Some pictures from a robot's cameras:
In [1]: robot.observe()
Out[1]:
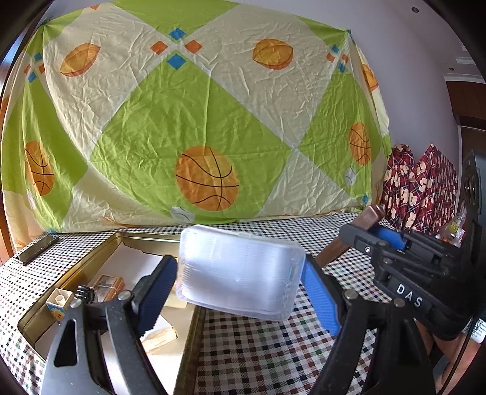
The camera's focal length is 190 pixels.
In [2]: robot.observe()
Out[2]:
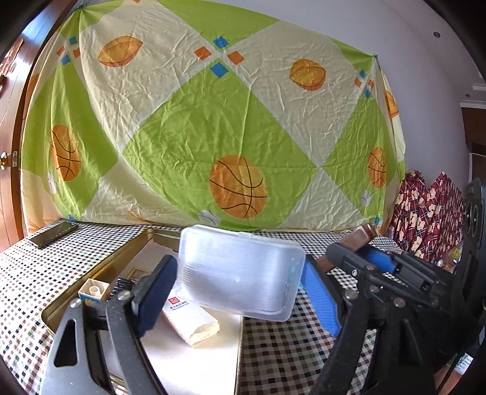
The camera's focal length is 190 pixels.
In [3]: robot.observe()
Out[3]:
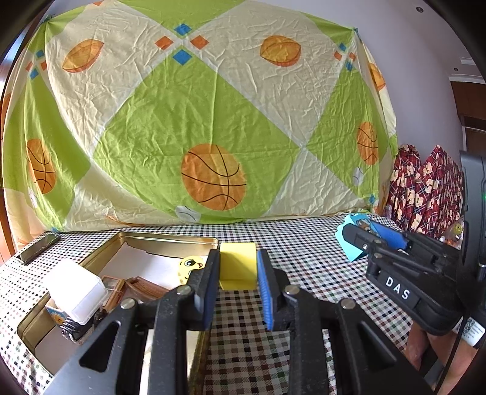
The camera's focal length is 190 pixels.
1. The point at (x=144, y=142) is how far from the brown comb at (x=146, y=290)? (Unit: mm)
A string stretched from the brown comb at (x=146, y=290) to the point at (x=144, y=142) would measure 315mm.
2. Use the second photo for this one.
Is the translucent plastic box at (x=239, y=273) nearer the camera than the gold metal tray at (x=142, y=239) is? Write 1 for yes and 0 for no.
1
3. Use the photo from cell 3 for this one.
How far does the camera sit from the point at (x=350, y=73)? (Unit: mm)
The photo places the point at (x=350, y=73) at a depth of 435mm.
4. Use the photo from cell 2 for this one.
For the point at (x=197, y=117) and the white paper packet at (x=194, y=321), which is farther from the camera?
Comparing the white paper packet at (x=194, y=321) and the point at (x=197, y=117), the more distant object is the point at (x=197, y=117).
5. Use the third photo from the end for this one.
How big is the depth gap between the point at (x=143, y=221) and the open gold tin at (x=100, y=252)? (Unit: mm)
With the open gold tin at (x=100, y=252) set to zero depth, the point at (x=143, y=221) sits at 202mm.
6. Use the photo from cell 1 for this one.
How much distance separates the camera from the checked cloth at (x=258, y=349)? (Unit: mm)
The range from the camera to the checked cloth at (x=258, y=349) is 153mm.
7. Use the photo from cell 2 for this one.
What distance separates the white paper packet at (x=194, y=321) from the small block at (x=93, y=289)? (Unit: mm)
The real-world distance between the white paper packet at (x=194, y=321) and the small block at (x=93, y=289) is approximately 123mm.
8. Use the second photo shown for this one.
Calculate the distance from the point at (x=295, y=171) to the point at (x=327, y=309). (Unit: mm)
In the real scene, the point at (x=295, y=171) and the point at (x=327, y=309) are separated by 459mm, point to point.
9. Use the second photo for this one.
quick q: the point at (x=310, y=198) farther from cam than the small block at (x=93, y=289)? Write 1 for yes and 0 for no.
1
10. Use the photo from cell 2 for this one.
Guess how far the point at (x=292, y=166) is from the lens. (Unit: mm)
The point at (x=292, y=166) sits 484mm from the camera.
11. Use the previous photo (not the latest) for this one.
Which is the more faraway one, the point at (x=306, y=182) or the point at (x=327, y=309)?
From the camera's viewpoint, the farther of the point at (x=306, y=182) and the point at (x=327, y=309) is the point at (x=306, y=182).
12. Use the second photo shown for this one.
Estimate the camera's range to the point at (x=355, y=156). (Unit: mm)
The distance between the lens and the point at (x=355, y=156) is 523mm.
